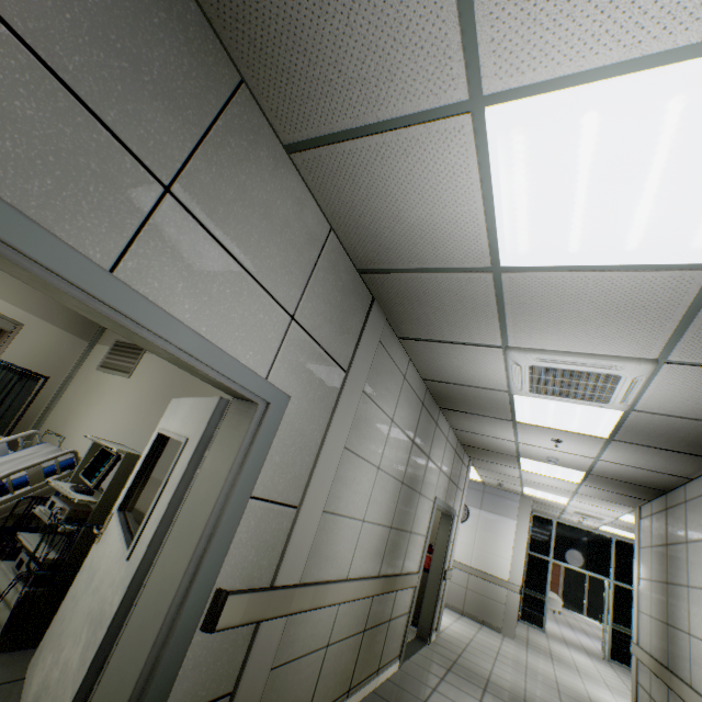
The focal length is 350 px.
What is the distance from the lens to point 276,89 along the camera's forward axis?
1.59m

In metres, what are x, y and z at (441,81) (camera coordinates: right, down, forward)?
(0.35, -1.04, 1.35)

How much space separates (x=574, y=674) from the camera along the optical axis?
7.31 meters

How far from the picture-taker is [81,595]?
2.28m

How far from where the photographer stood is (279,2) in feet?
4.24

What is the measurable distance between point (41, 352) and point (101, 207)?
17.5ft

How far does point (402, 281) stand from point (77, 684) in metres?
2.77

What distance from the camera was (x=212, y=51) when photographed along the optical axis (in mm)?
1474

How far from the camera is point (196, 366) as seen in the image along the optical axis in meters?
1.55

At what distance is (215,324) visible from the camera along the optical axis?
1627 mm

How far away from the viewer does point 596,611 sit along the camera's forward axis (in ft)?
65.0

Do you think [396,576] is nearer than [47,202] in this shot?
No

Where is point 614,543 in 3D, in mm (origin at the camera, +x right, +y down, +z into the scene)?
(8238, 6011, 10961)

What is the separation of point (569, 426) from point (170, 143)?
14.9 feet

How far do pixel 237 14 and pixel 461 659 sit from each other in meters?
8.06

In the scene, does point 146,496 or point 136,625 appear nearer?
point 136,625

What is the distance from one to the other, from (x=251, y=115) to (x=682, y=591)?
6.62 m

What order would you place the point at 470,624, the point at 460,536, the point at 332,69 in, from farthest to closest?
1. the point at 460,536
2. the point at 470,624
3. the point at 332,69

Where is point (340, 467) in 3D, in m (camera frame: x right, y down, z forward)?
(-0.08, 0.92, 2.77)

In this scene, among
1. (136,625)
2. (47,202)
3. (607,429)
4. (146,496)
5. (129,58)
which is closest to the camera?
(47,202)

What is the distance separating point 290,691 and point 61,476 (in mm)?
2646

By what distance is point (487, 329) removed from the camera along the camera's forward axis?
2.80m

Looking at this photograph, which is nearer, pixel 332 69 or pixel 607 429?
pixel 332 69
